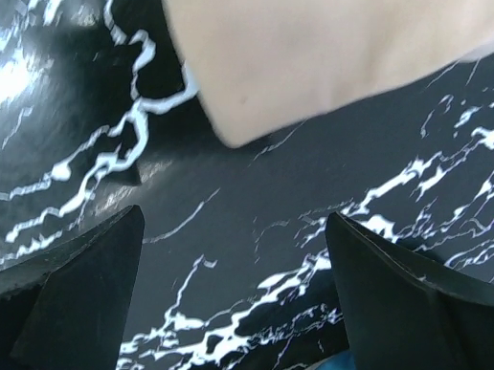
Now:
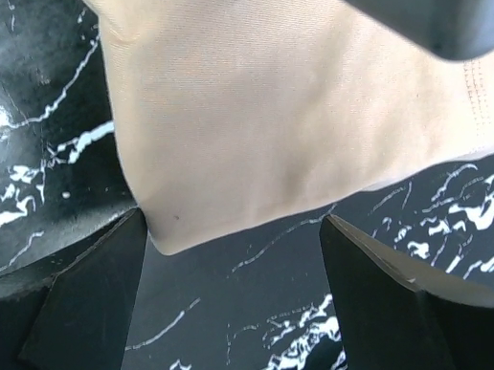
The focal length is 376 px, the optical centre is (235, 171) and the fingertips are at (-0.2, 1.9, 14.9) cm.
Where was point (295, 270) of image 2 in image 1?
[329, 158]
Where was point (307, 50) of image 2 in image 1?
out of view
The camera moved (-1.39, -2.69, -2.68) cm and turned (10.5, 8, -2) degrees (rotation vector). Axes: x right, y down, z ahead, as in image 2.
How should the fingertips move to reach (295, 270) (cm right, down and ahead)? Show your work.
Same point in image 1: (329, 158)
Lens distortion: small
Without the rotation = (329, 158) rotated by (-10.5, -8, 2) degrees = (275, 229)
Parallax in y = 229 − 270 = -41 px
Pixels from centre = 229 − 171 = 58 px
Depth = (focal length × move down − pixels from centre × move ahead) / parallax = (376 × (-2.69) − 58 × (-2.68)) / (-41) = (-1011.44 − (-155.44)) / (-41) = -856 / (-41) = 20.9 cm
Right of the camera = (x − centre x) × depth / focal length = (295 − 235) × 20.9 / 376 = 3.3 cm
Down from the camera = (y − centre y) × depth / focal length = (270 − 171) × 20.9 / 376 = 5.5 cm
Offset = (right, down, depth) − fingertips = (3.3, 5.5, 20.9) − (-0.2, 1.9, 14.9) = (3.5, 3.6, 6.0) cm
Between the fingers? no
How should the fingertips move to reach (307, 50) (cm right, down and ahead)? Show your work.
Same point in image 1: out of view, so can't triangulate
Estimated depth ≈ 15.6 cm
Right of the camera = (x − centre x) × depth / focal length = (307 − 235) × 15.6 / 376 = 3.0 cm
Down from the camera = (y − centre y) × depth / focal length = (50 − 171) × 15.6 / 376 = -5.0 cm
Offset = (right, down, depth) − fingertips = (3.0, -5.0, 15.6) − (-0.2, 1.9, 14.9) = (3.2, -6.9, 0.7) cm
Between the fingers? no
